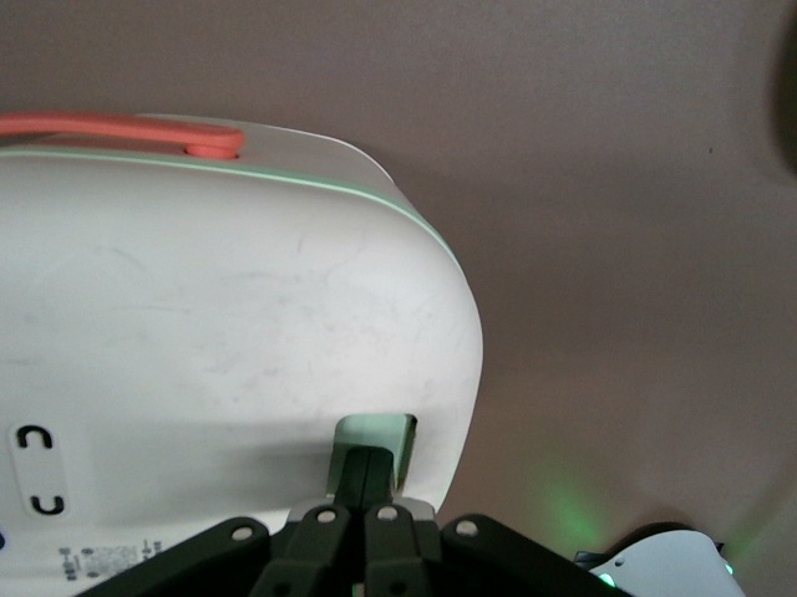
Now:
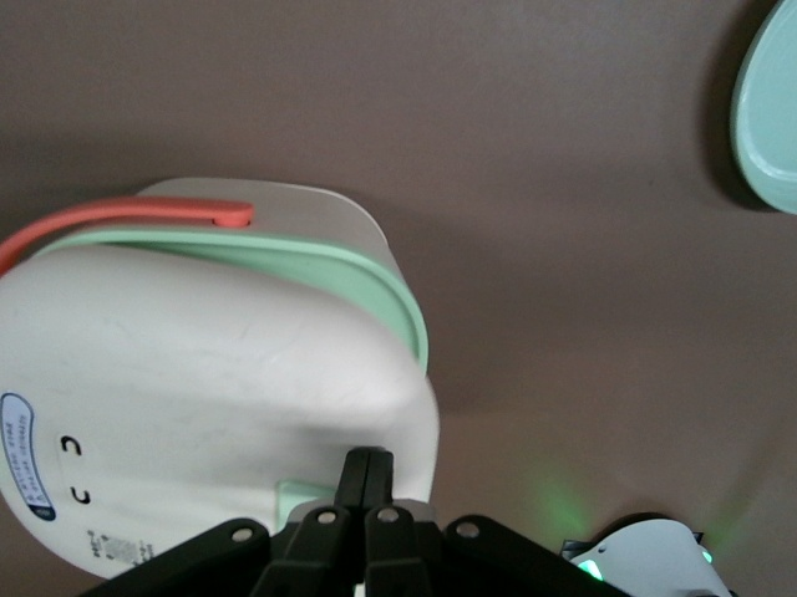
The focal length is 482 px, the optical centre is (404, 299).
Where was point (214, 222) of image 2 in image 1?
[188, 151]
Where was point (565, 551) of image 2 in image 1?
[578, 563]
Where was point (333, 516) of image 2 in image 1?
on the gripper
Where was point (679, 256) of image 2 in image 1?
[731, 240]
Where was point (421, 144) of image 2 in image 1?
[448, 90]
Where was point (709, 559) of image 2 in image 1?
[730, 570]
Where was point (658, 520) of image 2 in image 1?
[678, 531]
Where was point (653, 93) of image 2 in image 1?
[725, 40]
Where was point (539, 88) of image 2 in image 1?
[593, 27]
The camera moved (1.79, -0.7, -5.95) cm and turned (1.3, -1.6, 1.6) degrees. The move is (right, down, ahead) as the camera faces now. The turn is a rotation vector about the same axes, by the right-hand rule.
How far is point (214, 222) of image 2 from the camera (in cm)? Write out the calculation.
Match in image 1: (188, 151)
Lens distortion: small
Without the rotation = (188, 151) rotated by (-1.3, 1.6, -1.6) degrees = (201, 170)
Disparity in y = 170 − 222 = -52 px
Pixels from centre = 170 − 299 = -129 px
Depth = (focal length × move down − pixels from centre × move ahead) / disparity = (482 × (-0.7) − (-129) × (-5.95)) / (-52) = (-337.4 − 767.55) / (-52) = -1104.95 / (-52) = 21.2 cm
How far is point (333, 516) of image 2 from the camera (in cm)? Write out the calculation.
Match in image 1: it moves with the camera, so can't triangulate
Estimated depth ≈ 10.9 cm
